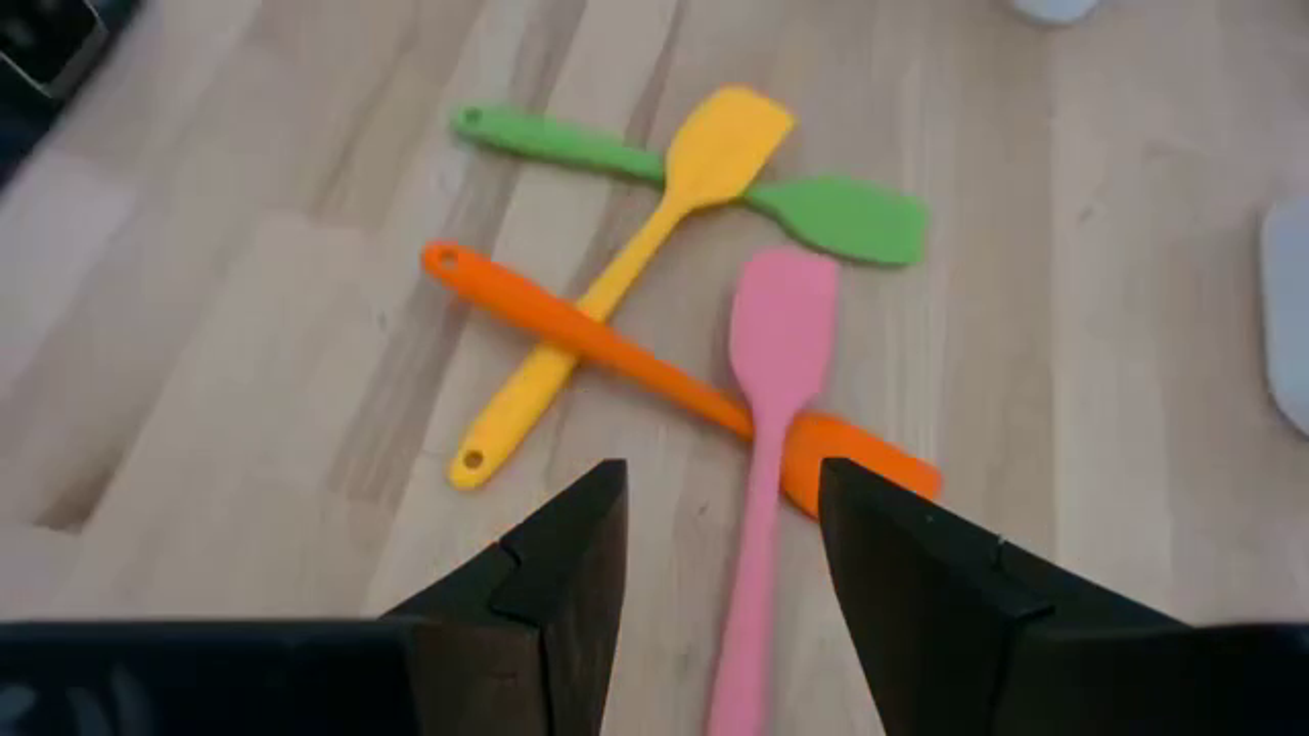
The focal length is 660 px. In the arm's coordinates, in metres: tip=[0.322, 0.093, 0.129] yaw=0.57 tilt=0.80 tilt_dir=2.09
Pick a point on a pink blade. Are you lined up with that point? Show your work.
Pink blade: at (784, 326)
Where the gripper would land, going straight down: (668, 589)
Gap right in the image ≈ 0.043 m
Gap up in the image ≈ 0.093 m
Image right, in the arm's axes = (cos(yaw), sin(yaw)) = (cos(0.57), sin(0.57)) = (0.842, 0.540)
Image up, in the arm's axes = (-sin(yaw), cos(yaw)) = (-0.540, 0.842)
Move = gap right · image right + gap up · image up = 0.043 · (0.842, 0.540) + 0.093 · (-0.540, 0.842) = (-0.014, 0.102) m
Target = tip + move = (0.322, 0.093) + (-0.014, 0.102) = (0.308, 0.195) m
Length of the move = √((-0.014)² + 0.102²) = 0.103 m
Lined up (within 0.02 m)? 0.103 ≥ 0.02, so no
